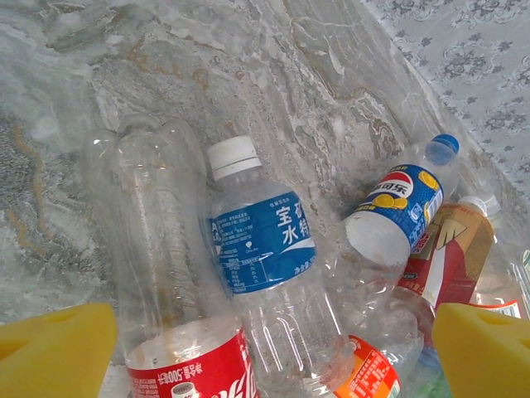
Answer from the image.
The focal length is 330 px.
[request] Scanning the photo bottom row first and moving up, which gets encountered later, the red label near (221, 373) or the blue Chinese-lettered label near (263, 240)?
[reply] the blue Chinese-lettered label
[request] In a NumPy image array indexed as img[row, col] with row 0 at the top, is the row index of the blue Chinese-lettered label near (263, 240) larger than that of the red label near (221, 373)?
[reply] no
